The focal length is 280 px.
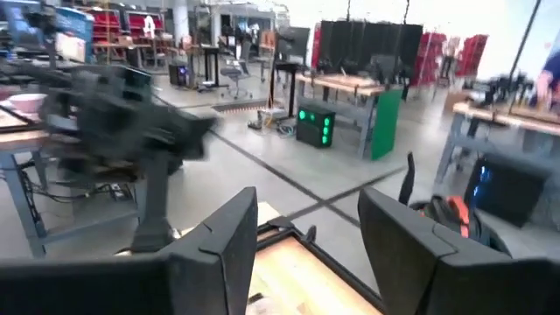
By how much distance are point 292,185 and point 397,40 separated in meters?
2.519

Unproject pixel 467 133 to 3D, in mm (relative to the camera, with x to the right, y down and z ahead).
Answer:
(1863, -212, 2771)

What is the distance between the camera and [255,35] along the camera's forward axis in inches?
205.74

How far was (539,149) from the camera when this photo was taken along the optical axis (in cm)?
238.4

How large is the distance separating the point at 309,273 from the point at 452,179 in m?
2.943

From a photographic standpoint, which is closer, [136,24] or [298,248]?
[298,248]

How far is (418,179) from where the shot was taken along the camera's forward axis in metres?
3.047

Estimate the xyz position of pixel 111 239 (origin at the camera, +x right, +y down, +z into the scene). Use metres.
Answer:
(-1.083, 0.546, 1.816)

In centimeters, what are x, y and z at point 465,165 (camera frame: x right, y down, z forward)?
(194.5, 11.3, 292.0)

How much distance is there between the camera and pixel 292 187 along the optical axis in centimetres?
278.5

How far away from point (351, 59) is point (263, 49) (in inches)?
75.90

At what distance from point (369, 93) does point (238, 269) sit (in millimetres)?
3239

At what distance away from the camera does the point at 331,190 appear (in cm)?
276.5

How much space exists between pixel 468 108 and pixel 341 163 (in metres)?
1.375

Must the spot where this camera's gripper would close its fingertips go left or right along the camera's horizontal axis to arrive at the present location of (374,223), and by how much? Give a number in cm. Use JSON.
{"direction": "right", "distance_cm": 1.9}

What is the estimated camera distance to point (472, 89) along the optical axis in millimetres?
2811

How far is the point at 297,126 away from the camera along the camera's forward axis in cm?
391.3

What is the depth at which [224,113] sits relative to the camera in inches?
198.20

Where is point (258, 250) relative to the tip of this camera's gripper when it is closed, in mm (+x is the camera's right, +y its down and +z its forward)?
(-66, 243, 663)

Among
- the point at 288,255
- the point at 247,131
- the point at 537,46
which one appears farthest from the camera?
the point at 247,131

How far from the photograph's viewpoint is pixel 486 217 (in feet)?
8.312

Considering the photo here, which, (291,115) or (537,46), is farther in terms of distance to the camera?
(291,115)

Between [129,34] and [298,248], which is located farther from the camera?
[129,34]

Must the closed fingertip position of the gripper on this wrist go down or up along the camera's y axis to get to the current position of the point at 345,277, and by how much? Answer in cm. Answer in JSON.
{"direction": "down", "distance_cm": 28.4}

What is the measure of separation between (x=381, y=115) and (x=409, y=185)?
181.7 centimetres

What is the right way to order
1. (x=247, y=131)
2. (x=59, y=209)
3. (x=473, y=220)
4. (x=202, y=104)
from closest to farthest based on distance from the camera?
(x=473, y=220)
(x=59, y=209)
(x=247, y=131)
(x=202, y=104)

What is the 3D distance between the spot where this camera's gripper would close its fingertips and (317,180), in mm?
2866
